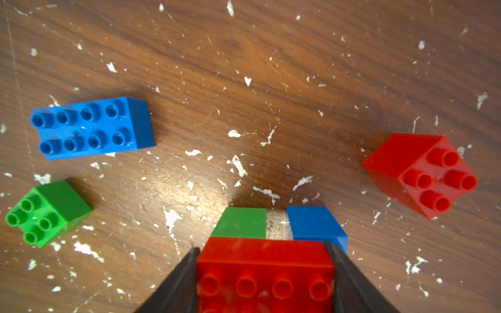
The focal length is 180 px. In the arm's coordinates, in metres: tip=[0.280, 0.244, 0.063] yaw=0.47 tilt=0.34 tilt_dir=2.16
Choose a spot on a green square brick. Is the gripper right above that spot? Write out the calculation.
Green square brick: at (242, 222)
Going straight down, the gripper lands at: (259, 258)
Error right in the image ≈ -0.012 m
Error up in the image ≈ 0.010 m
Image right, in the arm's axes = (cos(yaw), sin(yaw)) = (cos(0.47), sin(0.47)) = (0.892, 0.453)
Image up, in the arm's axes = (-sin(yaw), cos(yaw)) = (-0.453, 0.892)
Move = error right × image right + error up × image up = -0.012 × (0.892, 0.453) + 0.010 × (-0.453, 0.892) = (-0.015, 0.003) m
Goal = tip + move = (0.280, 0.244) + (-0.015, 0.003) = (0.265, 0.247) m
Distance to move = √((-0.015)² + 0.003²) = 0.015 m
Lined up (within 0.02 m)? 0.015 < 0.02, so yes
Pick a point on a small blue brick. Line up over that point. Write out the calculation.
Small blue brick: at (314, 224)
Going straight down, the gripper lands at: (259, 258)
Error right in the image ≈ 0.034 m
Error up in the image ≈ 0.008 m
Image right, in the arm's axes = (cos(yaw), sin(yaw)) = (cos(0.47), sin(0.47)) = (0.892, 0.453)
Image up, in the arm's axes = (-sin(yaw), cos(yaw)) = (-0.453, 0.892)
Move = error right × image right + error up × image up = 0.034 × (0.892, 0.453) + 0.008 × (-0.453, 0.892) = (0.027, 0.023) m
Goal = tip + move = (0.280, 0.244) + (0.027, 0.023) = (0.307, 0.267) m
Distance to move = √(0.027² + 0.023²) = 0.035 m
Lined up before the move (within 0.02 m)? 0.035 ≥ 0.02, so no
